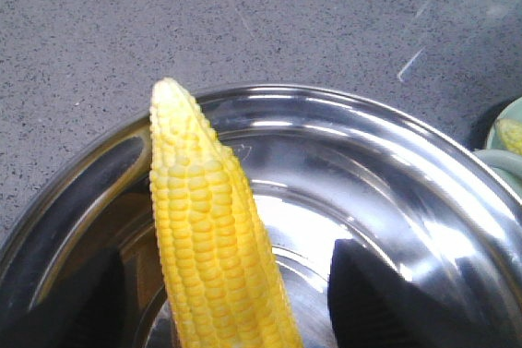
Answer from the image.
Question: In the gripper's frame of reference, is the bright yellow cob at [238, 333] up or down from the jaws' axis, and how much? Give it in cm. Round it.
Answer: Down by 4cm.

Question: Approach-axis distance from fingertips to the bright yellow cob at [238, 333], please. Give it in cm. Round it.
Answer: 2cm.

